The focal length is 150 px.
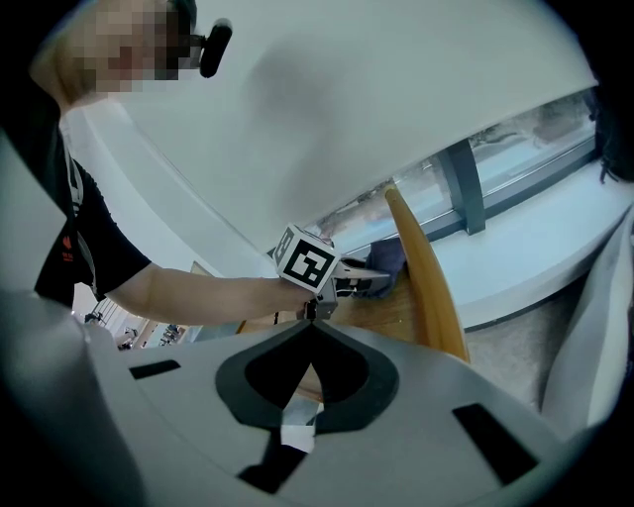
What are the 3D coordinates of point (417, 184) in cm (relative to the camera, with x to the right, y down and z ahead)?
(42.1, -26.7, 52.2)

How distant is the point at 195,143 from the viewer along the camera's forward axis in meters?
0.439

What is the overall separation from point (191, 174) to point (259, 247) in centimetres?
50.5

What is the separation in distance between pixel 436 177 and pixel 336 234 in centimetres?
73.3

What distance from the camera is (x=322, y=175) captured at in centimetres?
42.6

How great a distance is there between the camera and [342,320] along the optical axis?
29.6 centimetres

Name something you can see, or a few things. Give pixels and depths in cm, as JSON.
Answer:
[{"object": "cloth", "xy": [387, 262], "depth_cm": 26.2}]

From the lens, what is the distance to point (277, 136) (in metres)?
0.377

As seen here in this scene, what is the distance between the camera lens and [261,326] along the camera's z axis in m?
0.490

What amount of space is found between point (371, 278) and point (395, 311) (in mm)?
74

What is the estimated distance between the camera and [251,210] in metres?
0.607

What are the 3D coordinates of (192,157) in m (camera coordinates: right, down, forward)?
(-0.546, -0.405, 0.491)

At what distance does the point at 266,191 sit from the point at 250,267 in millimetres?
417

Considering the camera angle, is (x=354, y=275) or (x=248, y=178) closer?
(x=354, y=275)

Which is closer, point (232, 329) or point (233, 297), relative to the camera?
point (233, 297)

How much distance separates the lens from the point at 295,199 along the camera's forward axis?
51.1 centimetres

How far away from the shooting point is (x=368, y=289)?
248mm

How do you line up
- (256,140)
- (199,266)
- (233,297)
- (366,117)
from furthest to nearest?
(199,266) > (256,140) > (366,117) > (233,297)
